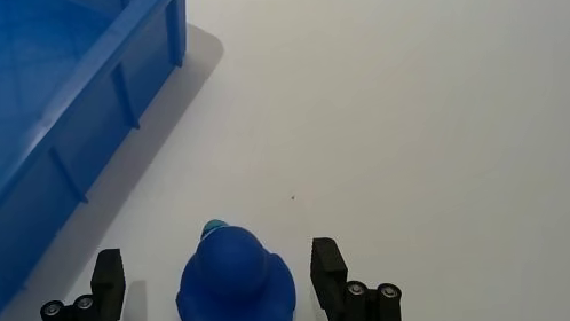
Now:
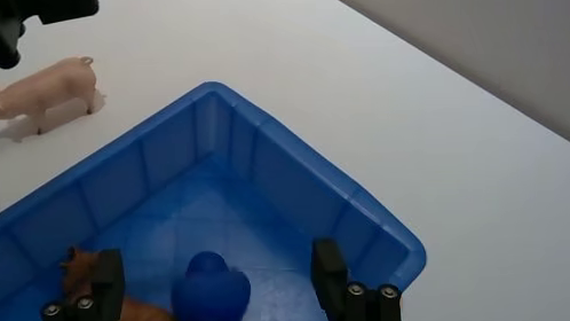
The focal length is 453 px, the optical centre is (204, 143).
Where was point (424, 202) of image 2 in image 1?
out of view
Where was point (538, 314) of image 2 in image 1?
[352, 16]
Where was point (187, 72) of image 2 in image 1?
out of view
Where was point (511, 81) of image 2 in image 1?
out of view
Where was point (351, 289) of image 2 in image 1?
on the gripper
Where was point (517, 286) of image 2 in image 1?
out of view
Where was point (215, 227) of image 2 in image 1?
out of view
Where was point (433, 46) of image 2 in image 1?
out of view
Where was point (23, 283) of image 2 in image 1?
out of view
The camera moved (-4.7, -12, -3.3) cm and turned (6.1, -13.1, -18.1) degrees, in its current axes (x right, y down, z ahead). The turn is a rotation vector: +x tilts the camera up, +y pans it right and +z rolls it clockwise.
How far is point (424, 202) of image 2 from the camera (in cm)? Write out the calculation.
Match in image 1: out of view, so can't triangulate
Depth ≈ 34.1 cm
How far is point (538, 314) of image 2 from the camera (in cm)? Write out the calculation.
Match in image 1: (352, 16)
Lens distortion: small
Without the rotation = (352, 16) rotated by (-6.1, 13.1, 18.1) degrees = (502, 128)
Parallax in y = 128 − 314 = -186 px
Pixels from centre = 128 − 143 = -15 px
Depth = (focal length × move down − pixels from centre × move ahead) / parallax = (453 × (-12) − (-15) × (-3.3)) / (-186) = (-5436 − 49.5) / (-186) = -5485.5 / (-186) = 29.5 cm
